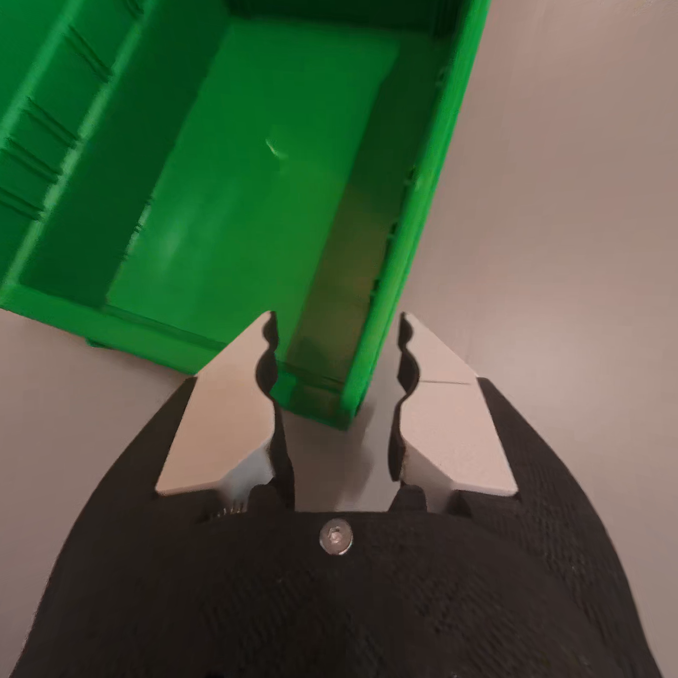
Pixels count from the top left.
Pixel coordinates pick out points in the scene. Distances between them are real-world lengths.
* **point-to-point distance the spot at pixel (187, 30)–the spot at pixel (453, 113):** 21.0 centimeters
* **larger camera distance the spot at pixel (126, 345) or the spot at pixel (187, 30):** the spot at pixel (187, 30)
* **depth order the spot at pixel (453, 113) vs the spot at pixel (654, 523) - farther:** the spot at pixel (654, 523)
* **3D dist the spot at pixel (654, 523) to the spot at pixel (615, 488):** 2.9 centimeters
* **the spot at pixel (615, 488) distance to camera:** 19.1 centimeters
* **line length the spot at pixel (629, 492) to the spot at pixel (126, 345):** 32.8 centimeters
